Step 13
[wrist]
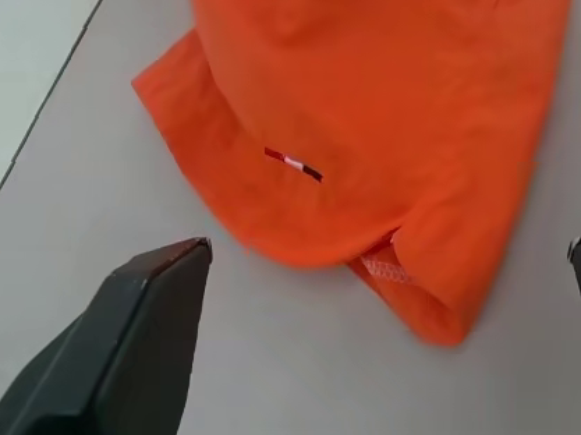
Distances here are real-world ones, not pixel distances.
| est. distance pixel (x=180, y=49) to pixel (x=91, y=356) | 257 millimetres |
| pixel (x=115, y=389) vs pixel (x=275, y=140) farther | pixel (x=275, y=140) |
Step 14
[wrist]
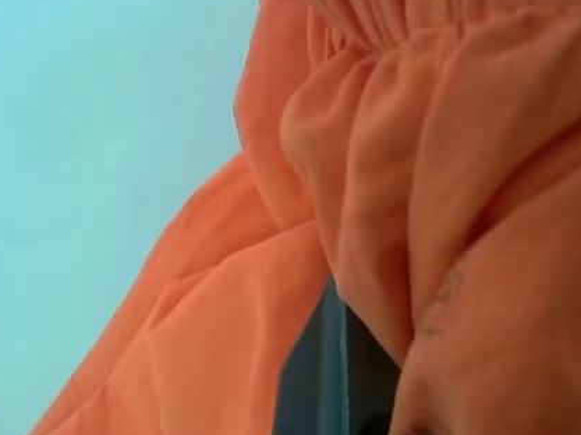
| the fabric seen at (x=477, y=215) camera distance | 60 millimetres |
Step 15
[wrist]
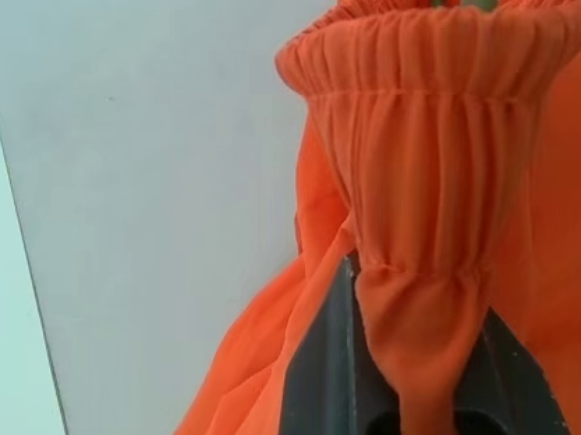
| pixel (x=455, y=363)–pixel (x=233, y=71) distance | 290 millimetres |
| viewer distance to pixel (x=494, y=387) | 61 millimetres |
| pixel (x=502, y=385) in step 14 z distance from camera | 59 millimetres |
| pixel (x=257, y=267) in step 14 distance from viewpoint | 109 millimetres |
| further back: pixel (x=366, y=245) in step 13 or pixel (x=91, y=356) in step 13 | pixel (x=366, y=245) in step 13 |
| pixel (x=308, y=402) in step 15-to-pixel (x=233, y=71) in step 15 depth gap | 264 millimetres |
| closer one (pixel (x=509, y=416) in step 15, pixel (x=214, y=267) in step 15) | pixel (x=509, y=416) in step 15 |
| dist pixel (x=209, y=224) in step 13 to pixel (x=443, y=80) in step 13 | 134 millimetres |
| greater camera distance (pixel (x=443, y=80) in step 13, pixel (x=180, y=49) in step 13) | pixel (x=180, y=49) in step 13 |
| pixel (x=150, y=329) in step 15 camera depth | 303 millimetres |
